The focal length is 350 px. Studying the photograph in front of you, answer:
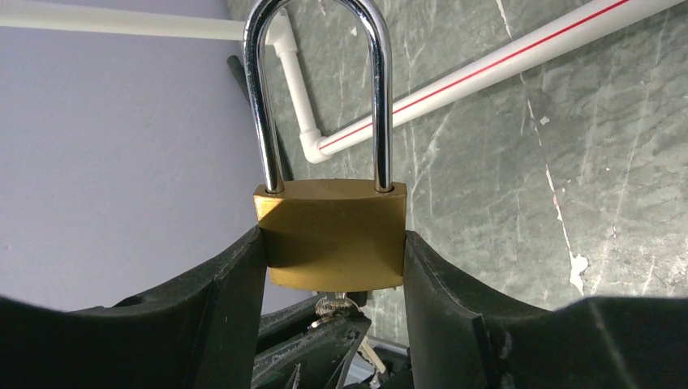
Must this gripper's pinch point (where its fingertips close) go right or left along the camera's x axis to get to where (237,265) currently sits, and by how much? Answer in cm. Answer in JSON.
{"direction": "left", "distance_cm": 2.7}

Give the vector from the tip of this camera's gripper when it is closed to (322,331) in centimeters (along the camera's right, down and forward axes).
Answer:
(-0.7, 4.5, 1.1)

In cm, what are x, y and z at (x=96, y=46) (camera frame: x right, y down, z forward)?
(-42.4, -24.4, 58.1)

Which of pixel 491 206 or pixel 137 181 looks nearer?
pixel 491 206

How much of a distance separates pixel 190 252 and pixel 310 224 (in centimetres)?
56.3

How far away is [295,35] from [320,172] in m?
0.21

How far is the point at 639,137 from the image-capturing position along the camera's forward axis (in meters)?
0.25

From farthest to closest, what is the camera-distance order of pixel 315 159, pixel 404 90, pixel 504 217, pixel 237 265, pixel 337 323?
1. pixel 315 159
2. pixel 404 90
3. pixel 504 217
4. pixel 337 323
5. pixel 237 265

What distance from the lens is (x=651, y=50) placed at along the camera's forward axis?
23.2 centimetres

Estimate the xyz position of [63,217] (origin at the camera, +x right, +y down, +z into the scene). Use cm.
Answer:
(-43.4, 3.7, 52.7)

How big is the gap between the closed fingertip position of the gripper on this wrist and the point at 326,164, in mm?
413

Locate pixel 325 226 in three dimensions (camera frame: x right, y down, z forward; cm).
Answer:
(-0.9, 1.3, 13.3)

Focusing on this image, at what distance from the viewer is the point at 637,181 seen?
0.833 feet

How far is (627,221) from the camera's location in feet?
0.87

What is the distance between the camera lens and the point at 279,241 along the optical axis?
0.452 feet

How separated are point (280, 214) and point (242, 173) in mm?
591

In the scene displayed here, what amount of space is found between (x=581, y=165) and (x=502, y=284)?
14.4 centimetres

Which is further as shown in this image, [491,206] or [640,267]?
[491,206]

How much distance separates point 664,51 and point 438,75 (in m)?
0.18

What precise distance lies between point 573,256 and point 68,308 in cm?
65.7

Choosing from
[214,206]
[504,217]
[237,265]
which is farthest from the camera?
[214,206]

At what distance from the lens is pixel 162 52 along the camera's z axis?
64.1 cm

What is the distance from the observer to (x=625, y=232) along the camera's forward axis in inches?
10.52

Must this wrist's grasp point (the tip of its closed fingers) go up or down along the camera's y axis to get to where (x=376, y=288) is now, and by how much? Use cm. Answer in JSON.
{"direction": "down", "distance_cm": 2.1}

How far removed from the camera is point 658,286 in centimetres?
25.9

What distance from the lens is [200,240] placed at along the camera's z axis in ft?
2.08

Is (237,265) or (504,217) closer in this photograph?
(237,265)
